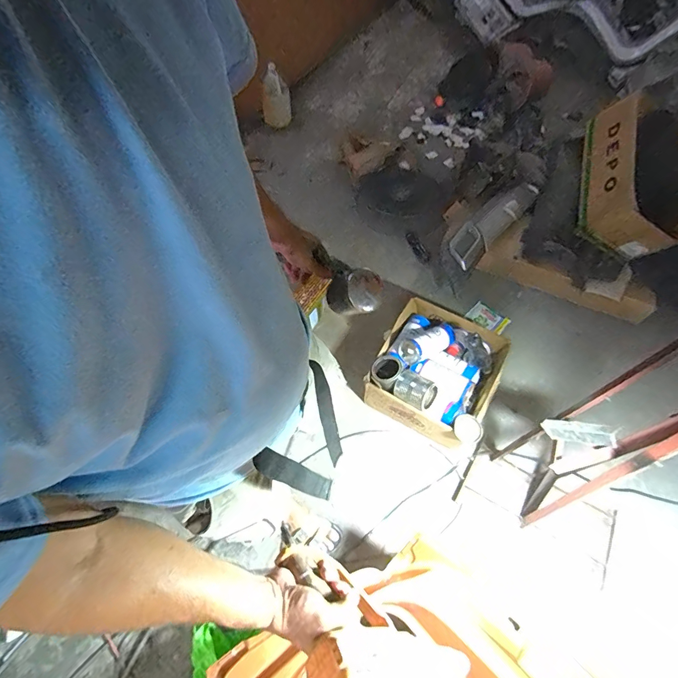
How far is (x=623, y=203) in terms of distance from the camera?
1.371m

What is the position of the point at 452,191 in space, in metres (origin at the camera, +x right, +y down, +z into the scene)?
(0.537, -0.702, 1.831)

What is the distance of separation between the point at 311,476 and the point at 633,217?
1498mm

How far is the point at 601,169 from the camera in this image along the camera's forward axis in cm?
143.8

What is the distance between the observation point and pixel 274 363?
35.5 cm

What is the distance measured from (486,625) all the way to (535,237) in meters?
1.354

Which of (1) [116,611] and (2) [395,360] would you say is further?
(2) [395,360]

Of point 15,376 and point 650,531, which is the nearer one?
point 15,376

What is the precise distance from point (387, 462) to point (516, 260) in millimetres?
954

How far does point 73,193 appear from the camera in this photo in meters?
0.175

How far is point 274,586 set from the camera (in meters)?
0.457

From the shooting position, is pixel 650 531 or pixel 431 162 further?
pixel 431 162

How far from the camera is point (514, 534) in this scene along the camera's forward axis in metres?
1.184

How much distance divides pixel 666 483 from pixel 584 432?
68.9 centimetres

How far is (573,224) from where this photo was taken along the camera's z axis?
1525mm

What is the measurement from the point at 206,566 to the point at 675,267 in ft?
5.761

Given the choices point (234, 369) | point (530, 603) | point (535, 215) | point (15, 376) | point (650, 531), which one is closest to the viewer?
point (15, 376)

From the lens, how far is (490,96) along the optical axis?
209.5 cm

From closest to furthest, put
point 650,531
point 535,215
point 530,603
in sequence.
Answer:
point 530,603
point 650,531
point 535,215

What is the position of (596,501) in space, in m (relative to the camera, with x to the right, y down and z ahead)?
(0.820, 0.518, 1.230)

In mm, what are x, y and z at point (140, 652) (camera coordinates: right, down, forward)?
(-542, 856, 1053)

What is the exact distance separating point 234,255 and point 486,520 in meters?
1.242

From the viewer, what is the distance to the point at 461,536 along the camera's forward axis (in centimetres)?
119.2
